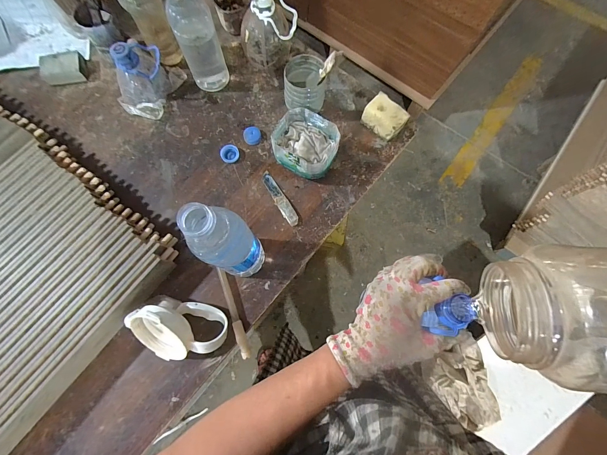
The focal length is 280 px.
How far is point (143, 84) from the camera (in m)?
0.448
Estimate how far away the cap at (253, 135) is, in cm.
50.2
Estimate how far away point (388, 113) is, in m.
0.479
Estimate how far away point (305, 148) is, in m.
0.435
